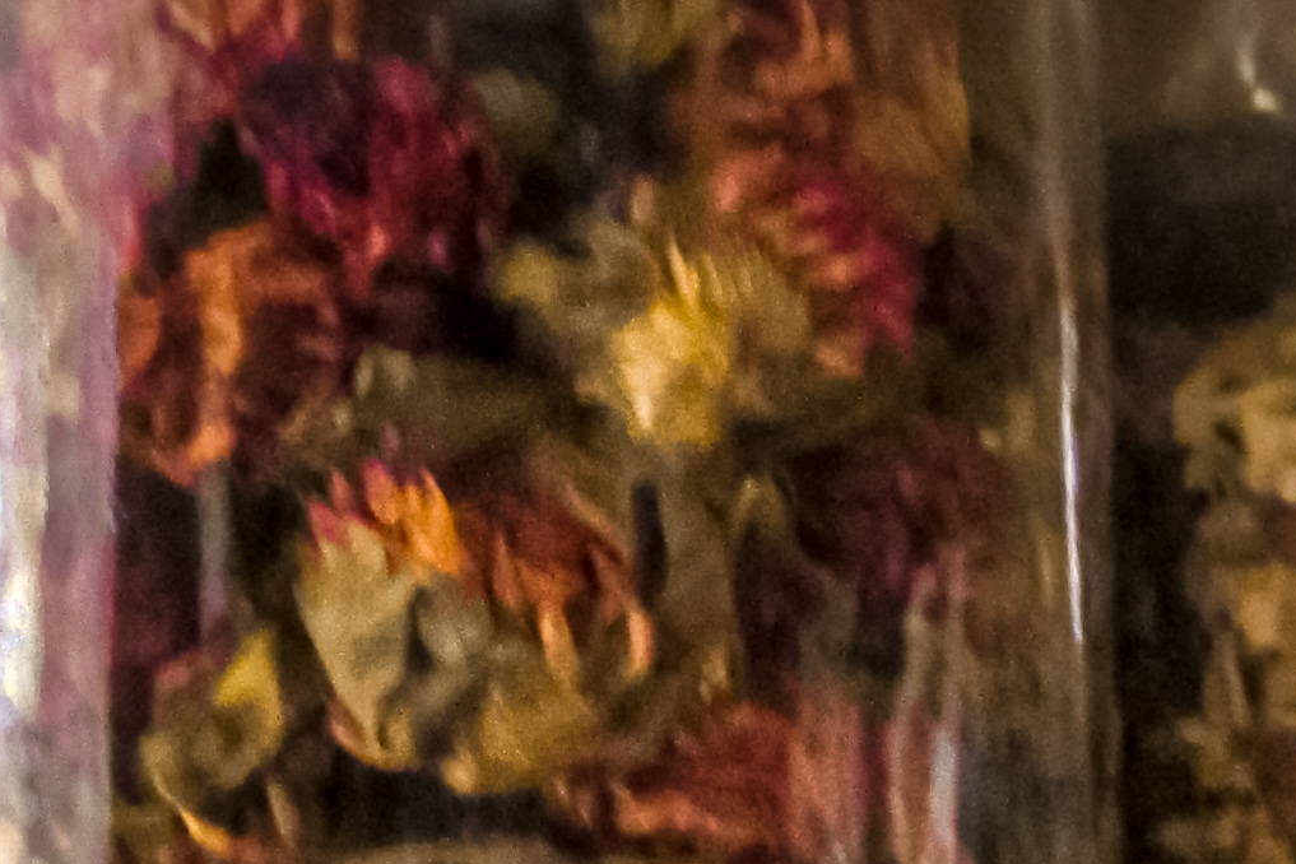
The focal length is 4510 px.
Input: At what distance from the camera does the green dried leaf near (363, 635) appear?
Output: about 9.6 inches
